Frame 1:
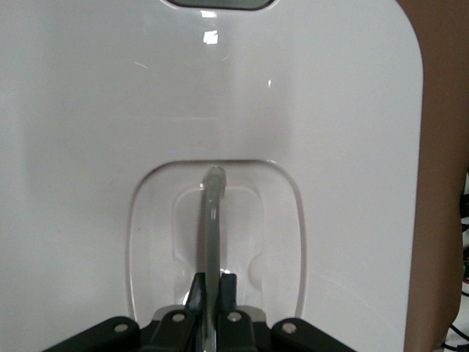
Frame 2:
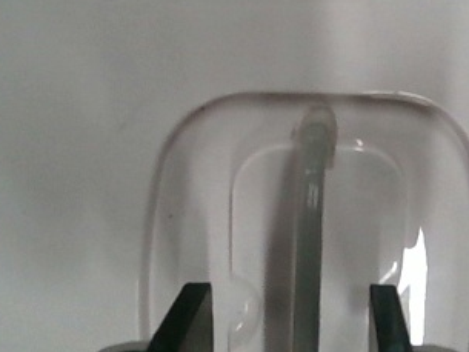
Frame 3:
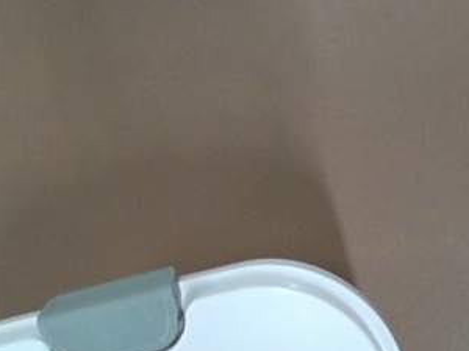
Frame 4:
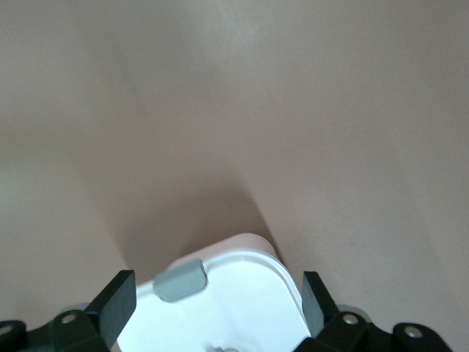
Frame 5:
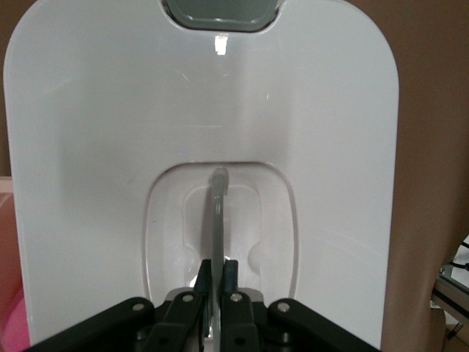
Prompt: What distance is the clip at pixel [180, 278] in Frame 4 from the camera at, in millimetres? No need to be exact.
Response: 323

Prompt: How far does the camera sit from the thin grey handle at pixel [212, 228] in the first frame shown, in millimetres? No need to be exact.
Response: 159

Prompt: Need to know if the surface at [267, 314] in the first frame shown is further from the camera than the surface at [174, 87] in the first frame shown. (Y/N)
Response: Y

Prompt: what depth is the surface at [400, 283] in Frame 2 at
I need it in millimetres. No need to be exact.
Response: 168

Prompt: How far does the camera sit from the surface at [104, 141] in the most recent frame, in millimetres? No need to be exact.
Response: 158

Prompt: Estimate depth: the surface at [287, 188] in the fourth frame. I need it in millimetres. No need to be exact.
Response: 457

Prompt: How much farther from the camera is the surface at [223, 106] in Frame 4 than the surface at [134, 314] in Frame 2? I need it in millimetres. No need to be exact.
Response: 268

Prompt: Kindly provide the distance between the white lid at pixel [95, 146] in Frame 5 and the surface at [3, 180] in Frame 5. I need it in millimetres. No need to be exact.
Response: 153

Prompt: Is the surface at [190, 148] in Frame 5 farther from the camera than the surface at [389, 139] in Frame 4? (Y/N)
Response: N

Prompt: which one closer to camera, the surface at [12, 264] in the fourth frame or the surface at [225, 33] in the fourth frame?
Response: surface at [225, 33] in the fourth frame

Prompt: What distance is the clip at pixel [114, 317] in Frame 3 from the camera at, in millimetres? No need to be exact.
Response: 262

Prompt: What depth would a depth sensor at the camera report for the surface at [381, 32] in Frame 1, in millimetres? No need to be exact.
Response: 165

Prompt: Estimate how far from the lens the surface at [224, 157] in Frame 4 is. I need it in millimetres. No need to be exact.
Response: 458

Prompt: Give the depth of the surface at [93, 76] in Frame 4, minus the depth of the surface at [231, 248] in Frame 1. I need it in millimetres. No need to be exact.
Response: 282

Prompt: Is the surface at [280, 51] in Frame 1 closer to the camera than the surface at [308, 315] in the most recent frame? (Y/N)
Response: N

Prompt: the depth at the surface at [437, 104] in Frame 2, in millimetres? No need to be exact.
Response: 154

